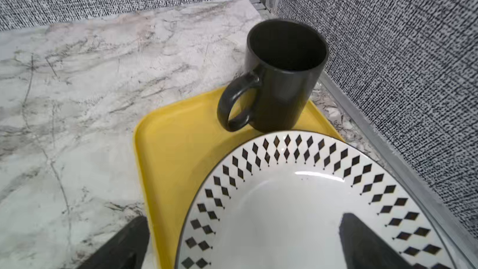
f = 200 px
Measured against the yellow tray at x=175, y=141, the diamond-patterned plate at x=288, y=220 falls to the right in the image.
Looking at the image, the diamond-patterned plate at x=288, y=220 is positioned relative to the black mug at x=285, y=76 in this vertical direction: down.
The yellow tray at x=175, y=141, as compared with the black mug at x=285, y=76, is found further to the left in the image.
In image terms, the vertical direction the yellow tray at x=175, y=141 must move to reach the black mug at x=285, y=76 is up.
